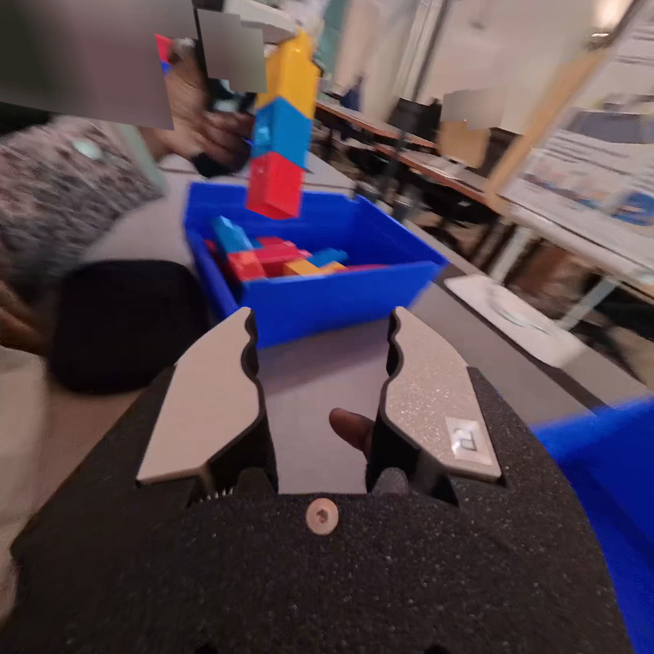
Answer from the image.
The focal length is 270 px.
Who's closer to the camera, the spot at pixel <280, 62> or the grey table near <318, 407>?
The spot at pixel <280, 62>.

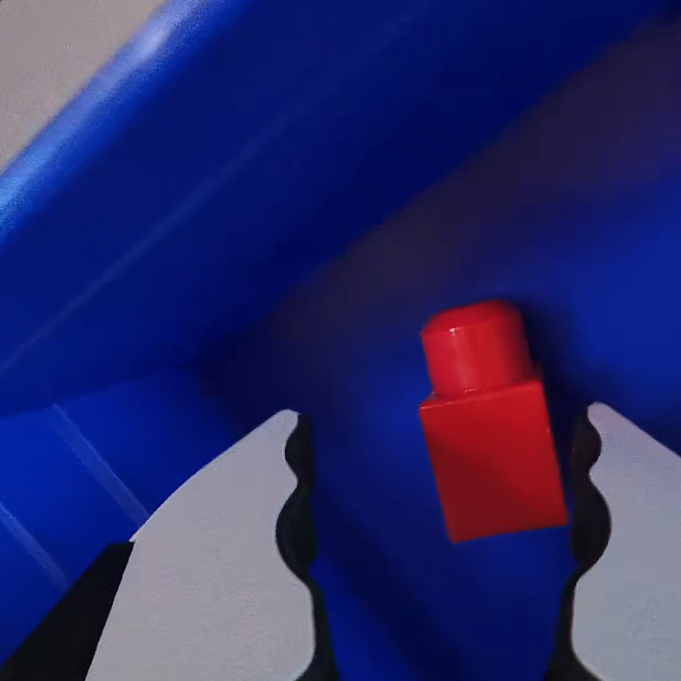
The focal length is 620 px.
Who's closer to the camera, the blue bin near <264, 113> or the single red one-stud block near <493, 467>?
The blue bin.

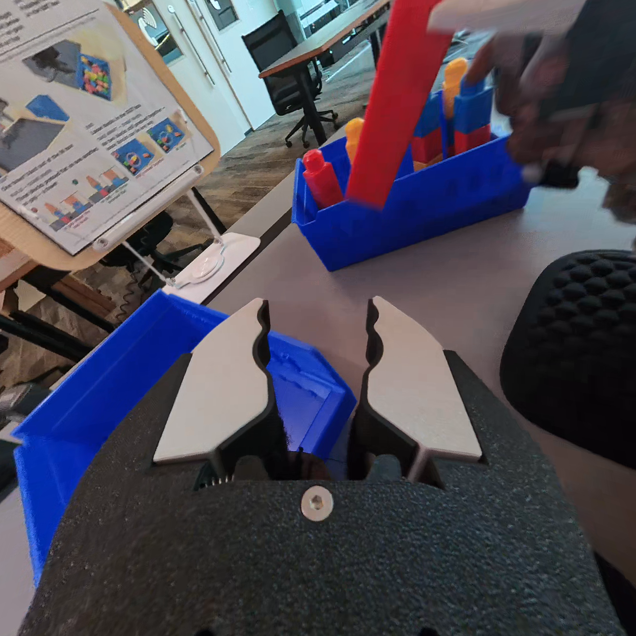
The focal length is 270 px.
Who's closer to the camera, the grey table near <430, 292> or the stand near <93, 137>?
The grey table.

